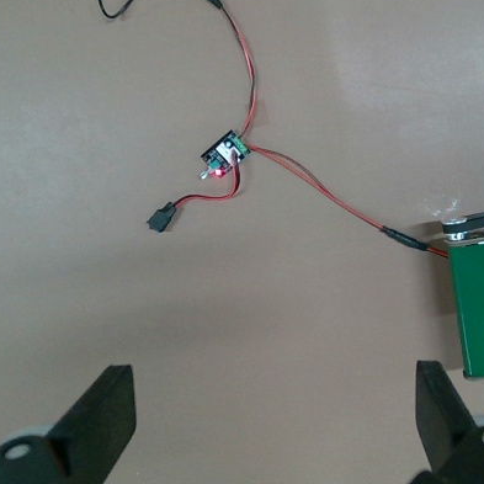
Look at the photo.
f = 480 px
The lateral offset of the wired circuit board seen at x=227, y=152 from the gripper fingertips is 8.6 centimetres to the left.
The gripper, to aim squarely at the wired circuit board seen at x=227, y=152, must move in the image up.
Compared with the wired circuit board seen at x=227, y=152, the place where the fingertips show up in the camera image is lower.
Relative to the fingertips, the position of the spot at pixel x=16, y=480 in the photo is lower.
